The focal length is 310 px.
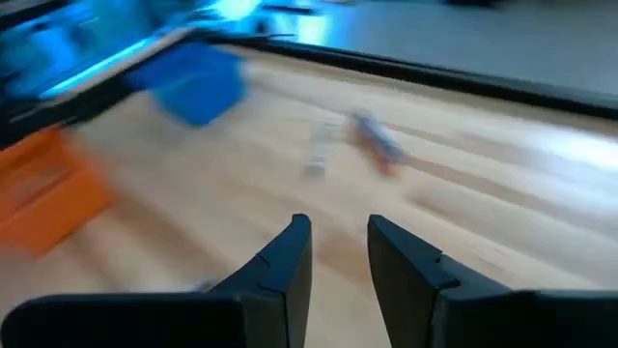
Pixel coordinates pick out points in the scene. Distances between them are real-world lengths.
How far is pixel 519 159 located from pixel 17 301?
0.50 m

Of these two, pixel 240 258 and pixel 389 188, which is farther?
pixel 389 188

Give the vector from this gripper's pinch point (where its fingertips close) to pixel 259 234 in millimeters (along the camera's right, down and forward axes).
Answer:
(-64, 38, 187)

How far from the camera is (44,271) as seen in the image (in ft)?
1.03

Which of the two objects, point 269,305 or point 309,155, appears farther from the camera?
point 309,155

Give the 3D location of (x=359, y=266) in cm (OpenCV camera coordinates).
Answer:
(3.7, 7.5, 25.6)

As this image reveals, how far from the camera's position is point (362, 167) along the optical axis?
1.083 feet

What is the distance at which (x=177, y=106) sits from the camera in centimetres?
41.9

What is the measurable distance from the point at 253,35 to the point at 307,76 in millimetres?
186

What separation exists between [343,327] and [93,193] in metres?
0.30

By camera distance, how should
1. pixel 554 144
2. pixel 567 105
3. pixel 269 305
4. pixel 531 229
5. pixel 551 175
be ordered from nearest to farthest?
pixel 269 305 → pixel 531 229 → pixel 551 175 → pixel 554 144 → pixel 567 105

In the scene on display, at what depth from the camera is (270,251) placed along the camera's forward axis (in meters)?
0.07

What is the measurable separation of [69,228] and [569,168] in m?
0.51

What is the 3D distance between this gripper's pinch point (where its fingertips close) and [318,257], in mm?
168

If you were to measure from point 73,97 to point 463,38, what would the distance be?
7.031ft

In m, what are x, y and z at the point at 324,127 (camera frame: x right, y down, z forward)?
(0.012, -0.059, 0.388)

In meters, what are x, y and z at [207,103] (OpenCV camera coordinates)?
(-0.148, -0.097, 0.427)

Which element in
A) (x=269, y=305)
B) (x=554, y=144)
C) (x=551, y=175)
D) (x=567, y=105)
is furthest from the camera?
(x=567, y=105)

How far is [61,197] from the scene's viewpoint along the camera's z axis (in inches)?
12.51

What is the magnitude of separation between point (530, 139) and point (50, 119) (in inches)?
26.02

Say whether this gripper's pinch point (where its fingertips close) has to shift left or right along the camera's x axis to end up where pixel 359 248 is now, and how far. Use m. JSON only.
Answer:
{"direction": "right", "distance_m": 0.028}

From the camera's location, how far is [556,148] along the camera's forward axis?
0.30 metres

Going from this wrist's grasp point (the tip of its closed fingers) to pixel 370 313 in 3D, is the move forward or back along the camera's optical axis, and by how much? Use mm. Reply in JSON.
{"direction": "forward", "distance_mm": 120}

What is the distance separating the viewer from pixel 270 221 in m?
0.30

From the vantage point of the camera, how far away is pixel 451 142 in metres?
0.33

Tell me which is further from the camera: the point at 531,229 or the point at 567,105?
the point at 567,105

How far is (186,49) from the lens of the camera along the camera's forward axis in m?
0.52
